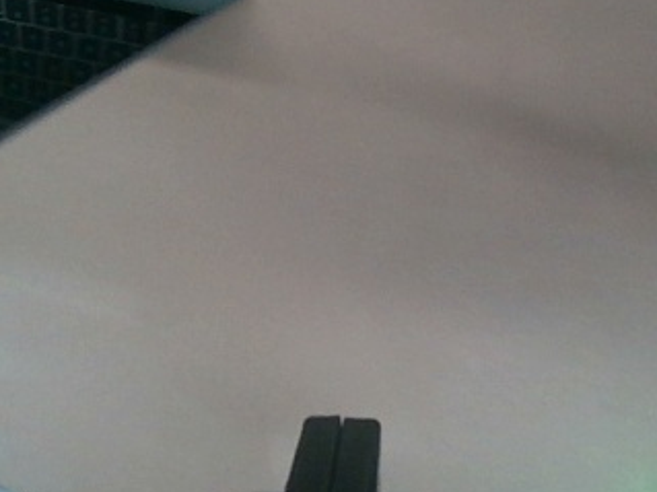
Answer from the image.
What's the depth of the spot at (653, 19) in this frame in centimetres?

Approx. 33cm

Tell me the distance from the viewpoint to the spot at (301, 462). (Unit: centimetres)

Approx. 14cm

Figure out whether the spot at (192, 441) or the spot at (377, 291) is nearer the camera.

The spot at (377, 291)

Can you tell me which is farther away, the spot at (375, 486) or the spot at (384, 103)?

The spot at (384, 103)

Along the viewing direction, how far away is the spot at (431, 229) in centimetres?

Approx. 44cm

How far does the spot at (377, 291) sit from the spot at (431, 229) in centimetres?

Approx. 6cm

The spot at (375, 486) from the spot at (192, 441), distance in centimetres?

Approx. 53cm

